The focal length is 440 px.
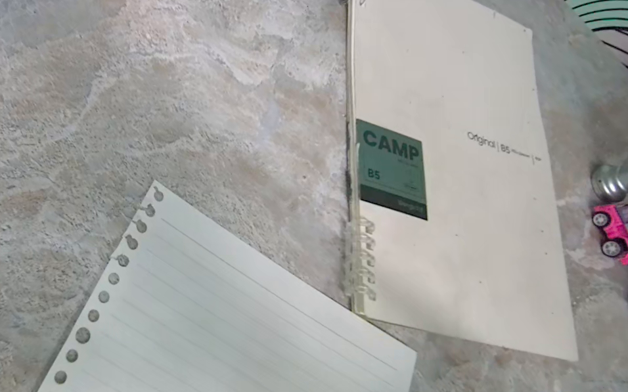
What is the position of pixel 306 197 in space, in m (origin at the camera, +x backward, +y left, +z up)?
(-0.273, 0.007, -0.002)

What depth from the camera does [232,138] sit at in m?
0.255

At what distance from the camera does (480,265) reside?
0.337 metres

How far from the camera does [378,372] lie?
0.856ft

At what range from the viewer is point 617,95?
51.0cm

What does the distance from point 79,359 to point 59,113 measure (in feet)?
0.375

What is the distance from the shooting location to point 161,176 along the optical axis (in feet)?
0.728

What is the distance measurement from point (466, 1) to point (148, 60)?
288mm

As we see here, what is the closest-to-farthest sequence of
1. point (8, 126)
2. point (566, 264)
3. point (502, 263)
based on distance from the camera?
point (8, 126) < point (502, 263) < point (566, 264)

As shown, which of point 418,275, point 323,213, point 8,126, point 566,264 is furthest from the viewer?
point 566,264

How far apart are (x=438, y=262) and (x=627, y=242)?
0.189m

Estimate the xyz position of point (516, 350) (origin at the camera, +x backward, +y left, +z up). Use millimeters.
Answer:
(-332, -125, -97)

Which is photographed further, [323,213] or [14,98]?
[323,213]

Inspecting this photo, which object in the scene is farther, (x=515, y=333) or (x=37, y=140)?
(x=515, y=333)

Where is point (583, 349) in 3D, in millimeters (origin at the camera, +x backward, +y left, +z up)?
(-369, -179, -104)

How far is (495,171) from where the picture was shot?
377mm

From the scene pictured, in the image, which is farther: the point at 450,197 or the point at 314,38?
the point at 450,197

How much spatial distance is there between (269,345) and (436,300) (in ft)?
0.402

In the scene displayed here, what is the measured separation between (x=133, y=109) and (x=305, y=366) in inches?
6.20

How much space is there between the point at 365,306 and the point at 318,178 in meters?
0.076

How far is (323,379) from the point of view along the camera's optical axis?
23.9cm

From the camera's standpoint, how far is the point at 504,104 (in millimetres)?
411

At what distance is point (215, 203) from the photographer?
0.773 ft
